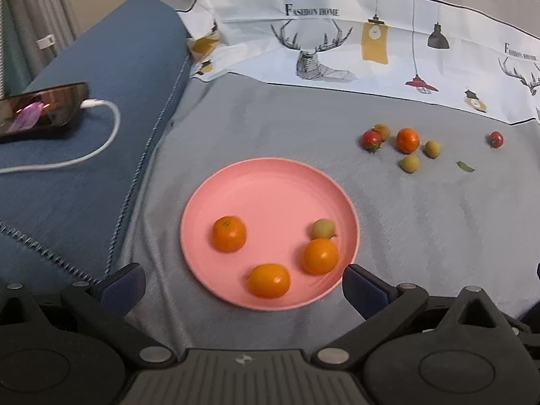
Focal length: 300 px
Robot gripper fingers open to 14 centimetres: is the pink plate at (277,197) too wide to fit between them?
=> Yes
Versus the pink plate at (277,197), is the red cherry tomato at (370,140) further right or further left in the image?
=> Right
